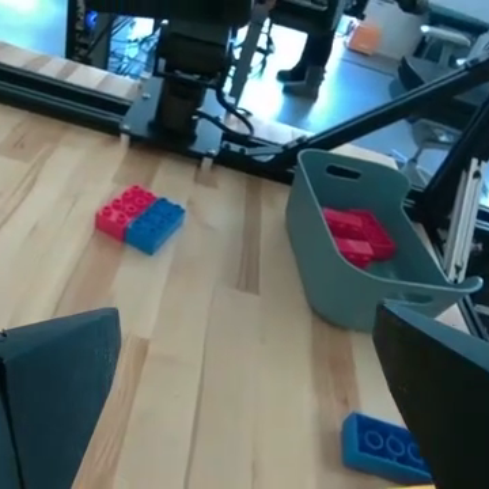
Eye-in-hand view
With the camera held level facing north, which way from centre lies the blue block at <158, 223>, west or east?
A: east B: west
Answer:
B
A vertical line starts at the photo's centre and slides sideways. To cross the blue block at <158, 223> before reaching a side edge, which way should it slide, left or right?
A: left B: right
Answer:
A
